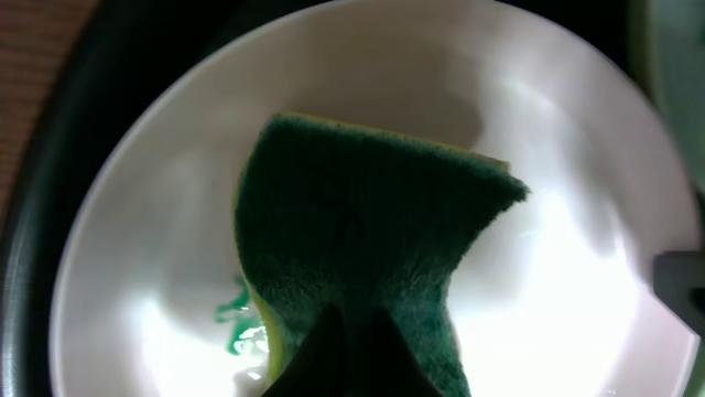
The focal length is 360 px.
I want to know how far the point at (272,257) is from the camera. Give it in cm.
The point at (272,257) sits about 10.2 cm away.
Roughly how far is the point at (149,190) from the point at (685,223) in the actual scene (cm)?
About 15.6 cm.
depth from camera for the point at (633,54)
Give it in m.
I'd estimate 0.107 m.
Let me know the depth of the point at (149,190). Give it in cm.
Depth: 9.6 cm.
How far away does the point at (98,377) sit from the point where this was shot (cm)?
It's about 9.5 cm away.
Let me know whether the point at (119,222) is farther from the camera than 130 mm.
no
